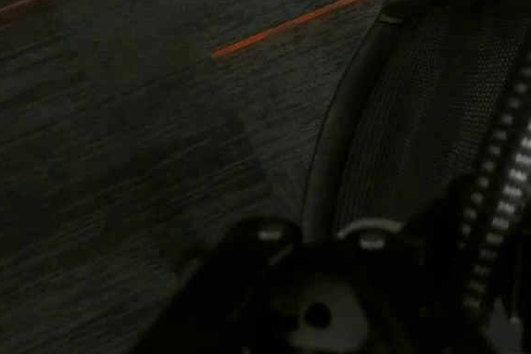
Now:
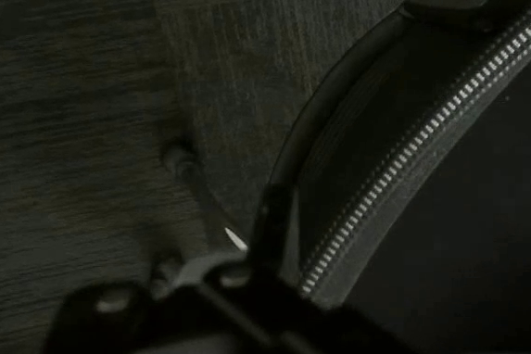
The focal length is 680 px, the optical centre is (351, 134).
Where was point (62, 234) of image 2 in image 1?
out of view
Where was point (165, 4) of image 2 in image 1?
[271, 162]
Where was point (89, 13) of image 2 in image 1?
[196, 193]
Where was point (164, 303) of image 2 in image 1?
on the gripper
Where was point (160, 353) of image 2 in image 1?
on the gripper
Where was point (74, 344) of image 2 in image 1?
on the gripper
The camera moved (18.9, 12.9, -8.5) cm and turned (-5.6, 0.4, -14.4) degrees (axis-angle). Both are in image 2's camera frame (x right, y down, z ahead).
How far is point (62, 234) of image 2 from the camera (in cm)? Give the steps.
Same point in image 1: out of view, so can't triangulate
Estimated depth ≈ 121.7 cm
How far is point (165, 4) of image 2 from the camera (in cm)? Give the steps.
Same point in image 1: (271, 162)
Lens distortion: small
Corrected for the turn = (271, 162) rotated by (5.6, -0.4, 14.4) degrees = (270, 75)
Disparity in x = 270 - 165 = 105 px
Pixels from centre = 270 - 351 = -81 px
Depth = (focal length · move right - pixels from centre · move ahead) / disparity = (680 · 18.9 - (-81) · (-8.5)) / 105 = (12852 - 688.5) / 105 = 12163.5 / 105 = 115.8 cm
